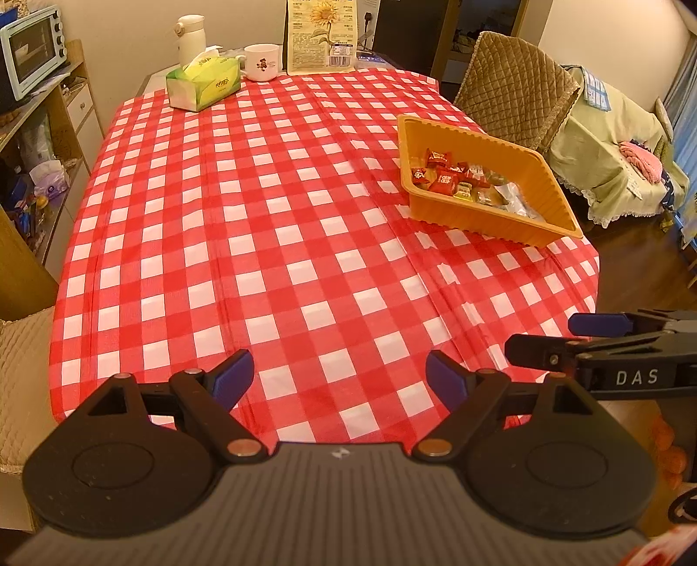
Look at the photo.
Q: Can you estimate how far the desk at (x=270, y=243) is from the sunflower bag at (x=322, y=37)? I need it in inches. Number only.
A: 25.3
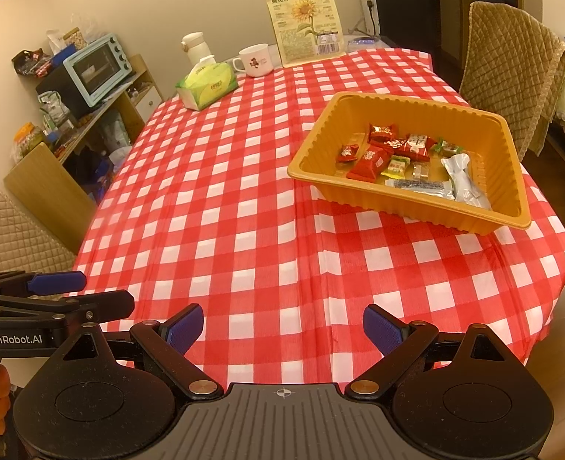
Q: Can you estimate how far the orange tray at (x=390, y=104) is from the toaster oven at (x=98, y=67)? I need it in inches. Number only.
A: 56.0
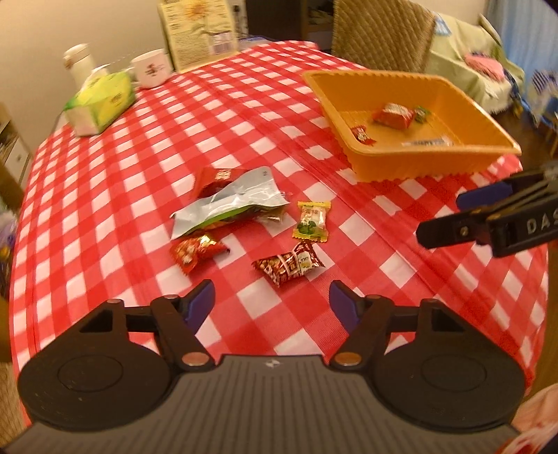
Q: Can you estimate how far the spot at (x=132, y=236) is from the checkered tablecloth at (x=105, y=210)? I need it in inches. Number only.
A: 2.9
